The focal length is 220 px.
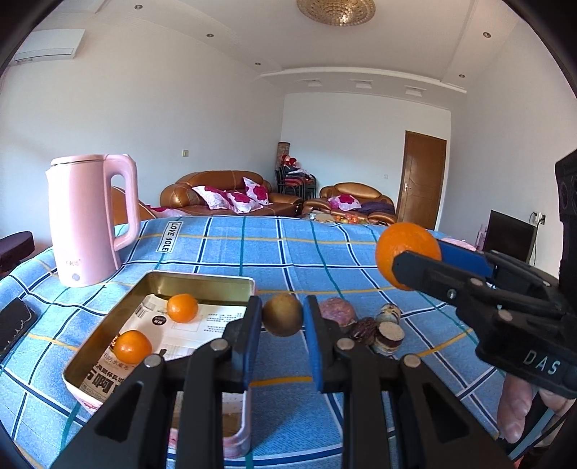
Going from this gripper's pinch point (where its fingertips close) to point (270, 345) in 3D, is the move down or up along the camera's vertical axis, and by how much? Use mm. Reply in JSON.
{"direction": "down", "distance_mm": 72}

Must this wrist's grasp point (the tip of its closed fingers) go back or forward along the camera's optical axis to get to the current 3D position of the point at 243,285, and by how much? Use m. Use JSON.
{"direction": "forward", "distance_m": 0.138}

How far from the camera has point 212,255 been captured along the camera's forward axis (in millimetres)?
395

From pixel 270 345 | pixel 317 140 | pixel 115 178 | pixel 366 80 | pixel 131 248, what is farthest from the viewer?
pixel 317 140

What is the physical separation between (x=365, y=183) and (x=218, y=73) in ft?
10.61

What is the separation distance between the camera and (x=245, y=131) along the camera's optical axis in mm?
3312

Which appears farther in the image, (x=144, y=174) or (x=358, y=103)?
(x=358, y=103)

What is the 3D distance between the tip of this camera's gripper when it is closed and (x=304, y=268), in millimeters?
266

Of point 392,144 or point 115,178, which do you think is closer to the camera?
point 115,178

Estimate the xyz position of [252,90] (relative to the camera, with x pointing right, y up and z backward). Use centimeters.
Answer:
(-52.7, 274.0, -313.5)

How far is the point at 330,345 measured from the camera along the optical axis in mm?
79

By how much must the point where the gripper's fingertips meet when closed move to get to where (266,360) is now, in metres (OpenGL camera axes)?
(-0.016, -0.080, -0.070)

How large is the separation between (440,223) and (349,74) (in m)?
3.22

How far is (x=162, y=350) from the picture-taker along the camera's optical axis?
187 millimetres

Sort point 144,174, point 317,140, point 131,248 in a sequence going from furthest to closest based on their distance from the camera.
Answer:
1. point 317,140
2. point 144,174
3. point 131,248

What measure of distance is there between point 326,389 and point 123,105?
8.608 ft

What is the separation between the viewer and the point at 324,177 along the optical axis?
165.88 inches

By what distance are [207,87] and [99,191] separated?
305.9 centimetres

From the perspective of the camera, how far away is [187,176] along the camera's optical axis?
245.0 cm

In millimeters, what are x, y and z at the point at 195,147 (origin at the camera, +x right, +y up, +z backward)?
(-1146, 1309, -2536)

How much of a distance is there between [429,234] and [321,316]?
0.09 meters

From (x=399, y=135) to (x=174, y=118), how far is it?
3831 mm

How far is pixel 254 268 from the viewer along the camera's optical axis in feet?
1.25

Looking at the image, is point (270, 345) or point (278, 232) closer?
point (270, 345)

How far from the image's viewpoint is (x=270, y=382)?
0.571 ft

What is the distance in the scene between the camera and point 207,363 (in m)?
0.07

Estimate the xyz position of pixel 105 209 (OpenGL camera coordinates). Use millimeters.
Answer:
(-297, 62, -279)
